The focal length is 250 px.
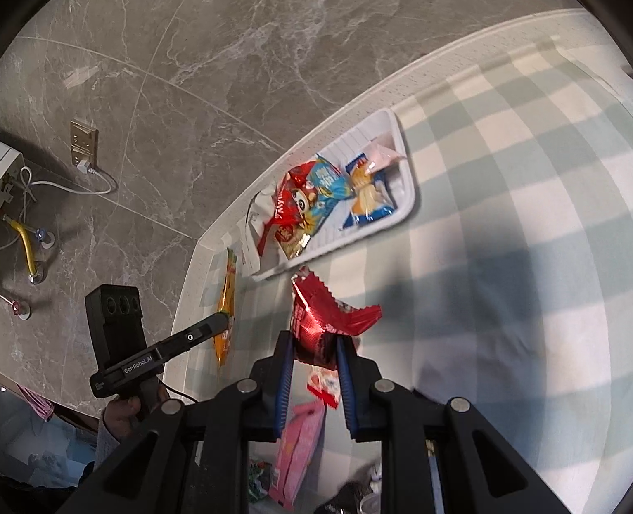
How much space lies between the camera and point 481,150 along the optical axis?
0.186 metres

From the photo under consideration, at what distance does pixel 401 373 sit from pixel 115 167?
2.116 feet

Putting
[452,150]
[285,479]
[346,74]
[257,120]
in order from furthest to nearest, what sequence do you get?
[257,120] > [346,74] > [452,150] > [285,479]

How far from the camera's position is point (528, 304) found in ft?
0.389

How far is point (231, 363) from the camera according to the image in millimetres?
367

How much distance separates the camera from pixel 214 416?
5.8 cm

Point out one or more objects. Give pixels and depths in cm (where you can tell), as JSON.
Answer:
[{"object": "tray", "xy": [407, 186], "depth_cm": 20.4}, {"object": "red-and-white packet", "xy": [324, 384], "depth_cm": 20.6}, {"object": "orange packet", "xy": [227, 300], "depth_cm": 25.3}, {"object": "black packet", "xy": [354, 504]}, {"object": "pink packet", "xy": [300, 445], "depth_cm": 17.5}, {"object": "red snack packet", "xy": [321, 321], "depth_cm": 10.1}]

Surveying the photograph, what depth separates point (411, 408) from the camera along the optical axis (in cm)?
6.2

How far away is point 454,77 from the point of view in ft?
0.718

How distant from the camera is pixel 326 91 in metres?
0.293

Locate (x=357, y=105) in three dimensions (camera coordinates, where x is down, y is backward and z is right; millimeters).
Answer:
(-205, -295, 56)

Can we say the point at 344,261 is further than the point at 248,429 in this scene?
Yes

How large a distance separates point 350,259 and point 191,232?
1.813 feet

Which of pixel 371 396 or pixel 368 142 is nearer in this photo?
pixel 371 396

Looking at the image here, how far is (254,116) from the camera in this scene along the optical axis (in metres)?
0.336

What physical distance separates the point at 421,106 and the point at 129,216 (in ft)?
2.332

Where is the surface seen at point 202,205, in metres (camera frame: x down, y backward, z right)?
(-0.123, -0.545, -0.267)

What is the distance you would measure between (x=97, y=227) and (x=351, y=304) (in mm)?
666
